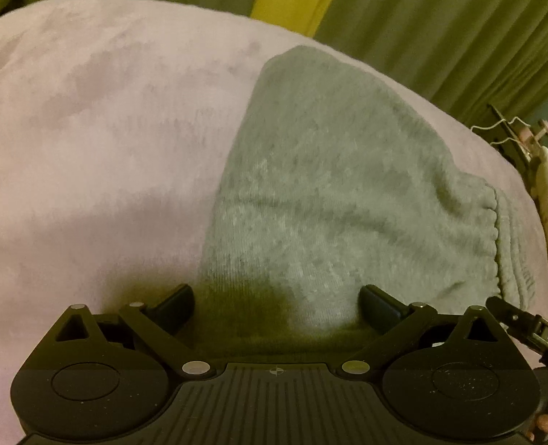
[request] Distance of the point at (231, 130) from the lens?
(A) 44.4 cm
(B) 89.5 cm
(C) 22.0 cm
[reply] (C) 22.0 cm
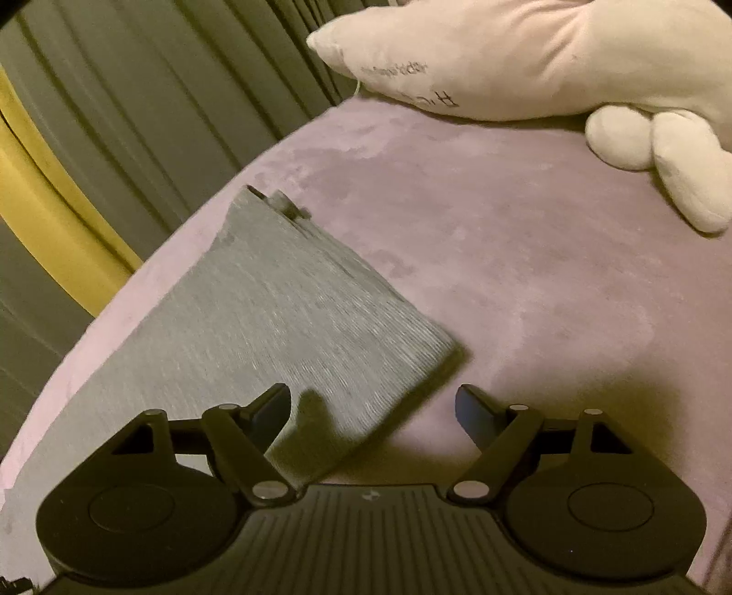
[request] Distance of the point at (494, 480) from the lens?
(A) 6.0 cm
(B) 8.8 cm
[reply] (A) 6.0 cm
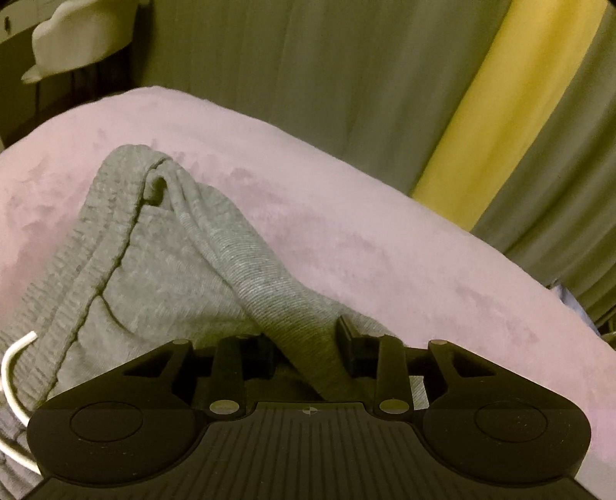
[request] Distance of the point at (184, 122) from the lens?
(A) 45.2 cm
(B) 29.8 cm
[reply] (B) 29.8 cm
